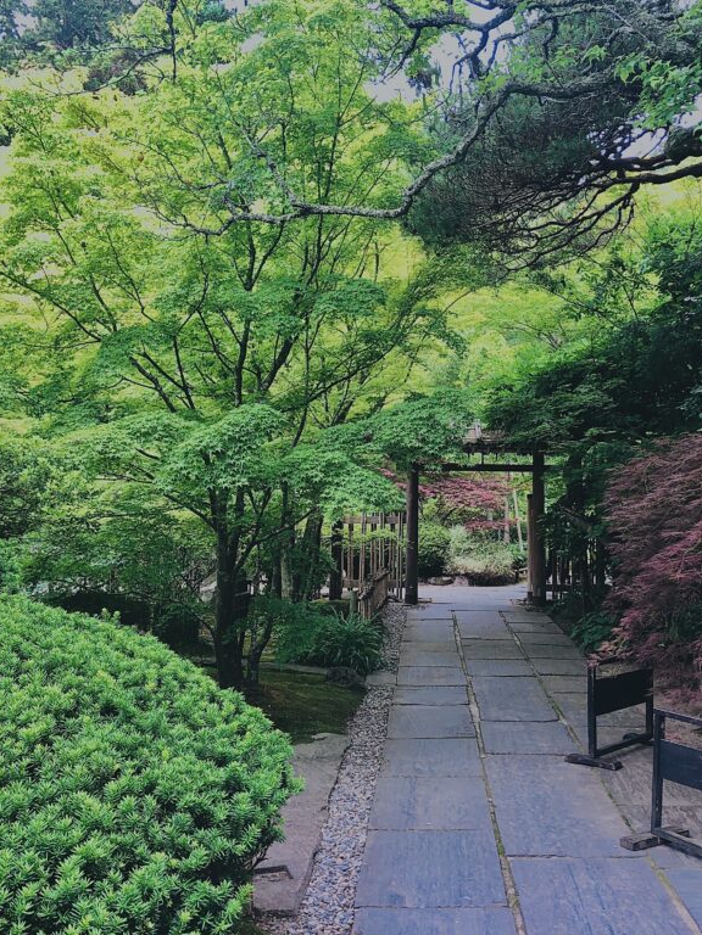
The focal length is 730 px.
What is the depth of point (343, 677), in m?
7.035
